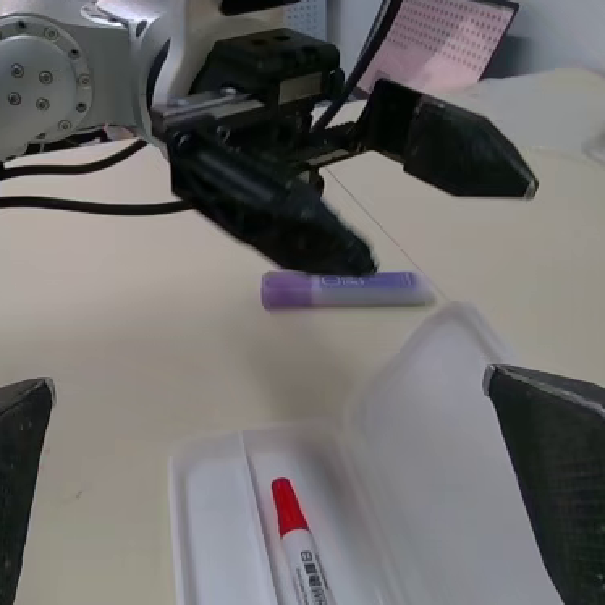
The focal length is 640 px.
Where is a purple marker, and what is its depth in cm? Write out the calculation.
Position in the image: (285, 290)
Opposite edges: (262, 291), (432, 291)
Apparent span = 432 - 262 = 170 px
Physical span ≈ 11.6 cm
Distance = focal length · physical span / apparent span = 640 · 11.6 / 170 = 43.7 cm
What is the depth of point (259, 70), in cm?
22.0
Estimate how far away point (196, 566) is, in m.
0.286
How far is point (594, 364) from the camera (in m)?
0.376
